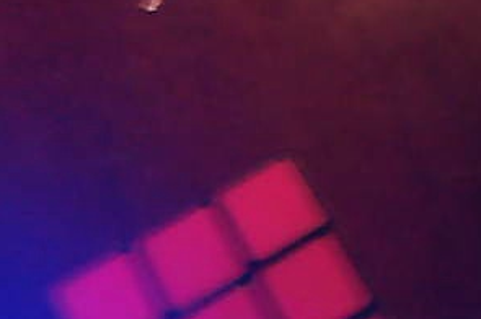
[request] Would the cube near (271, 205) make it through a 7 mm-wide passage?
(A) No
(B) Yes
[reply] (A) No
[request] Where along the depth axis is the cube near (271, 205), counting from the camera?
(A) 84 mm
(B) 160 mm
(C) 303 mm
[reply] (B) 160 mm
